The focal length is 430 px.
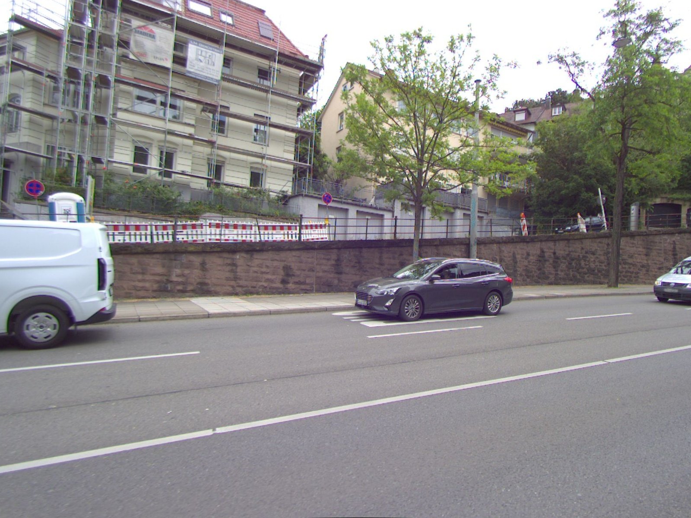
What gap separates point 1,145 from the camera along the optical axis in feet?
69.7

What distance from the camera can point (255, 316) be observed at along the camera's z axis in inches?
390

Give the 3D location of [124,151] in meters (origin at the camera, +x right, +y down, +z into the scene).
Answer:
(-11.65, -5.47, 23.05)

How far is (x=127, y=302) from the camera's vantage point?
8.03m

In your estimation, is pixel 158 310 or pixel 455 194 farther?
pixel 455 194

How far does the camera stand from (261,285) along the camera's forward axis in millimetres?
15310

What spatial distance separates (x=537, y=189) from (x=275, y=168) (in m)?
20.8

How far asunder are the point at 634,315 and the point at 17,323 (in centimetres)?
1354

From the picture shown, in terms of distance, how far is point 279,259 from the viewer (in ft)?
51.4

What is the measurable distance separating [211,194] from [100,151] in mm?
6010

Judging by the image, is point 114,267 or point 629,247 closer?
point 114,267

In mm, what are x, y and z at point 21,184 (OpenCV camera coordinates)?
(-14408, -3194, 19619)

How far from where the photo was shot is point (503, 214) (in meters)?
34.6

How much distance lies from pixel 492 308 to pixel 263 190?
17.6 meters

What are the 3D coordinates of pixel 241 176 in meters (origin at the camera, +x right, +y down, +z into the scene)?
(-6.45, -4.94, 26.72)

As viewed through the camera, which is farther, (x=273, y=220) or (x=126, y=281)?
(x=273, y=220)

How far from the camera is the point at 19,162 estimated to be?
22365 mm

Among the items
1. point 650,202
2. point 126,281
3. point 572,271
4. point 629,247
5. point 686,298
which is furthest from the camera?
point 650,202

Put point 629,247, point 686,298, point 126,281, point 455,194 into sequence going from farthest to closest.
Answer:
point 455,194, point 629,247, point 686,298, point 126,281

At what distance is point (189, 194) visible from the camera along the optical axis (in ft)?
82.8

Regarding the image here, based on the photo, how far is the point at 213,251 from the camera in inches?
574

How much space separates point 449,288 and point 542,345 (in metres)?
3.61

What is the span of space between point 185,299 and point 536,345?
9.40 m
